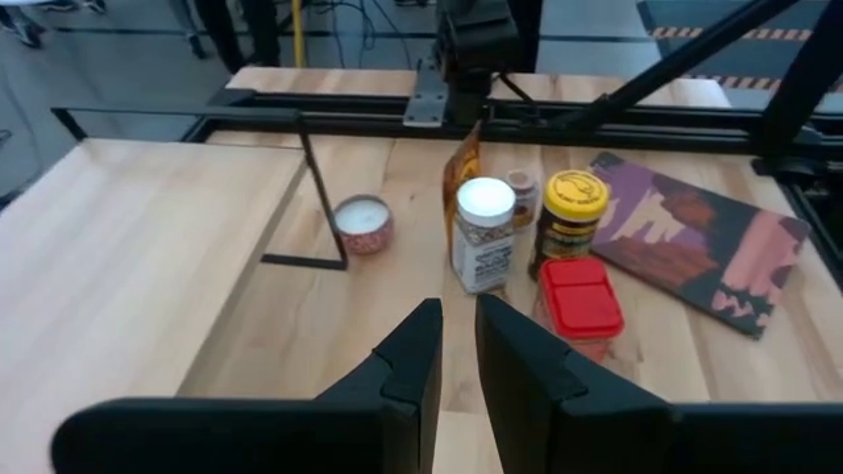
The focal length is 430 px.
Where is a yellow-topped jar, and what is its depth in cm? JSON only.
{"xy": [574, 190], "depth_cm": 33.3}
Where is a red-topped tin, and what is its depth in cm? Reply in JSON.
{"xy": [577, 304], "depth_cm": 29.7}
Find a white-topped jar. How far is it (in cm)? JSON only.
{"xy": [484, 238], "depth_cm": 34.3}
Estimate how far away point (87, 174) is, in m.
0.322
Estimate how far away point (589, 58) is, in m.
2.256
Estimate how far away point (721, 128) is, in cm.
53.5
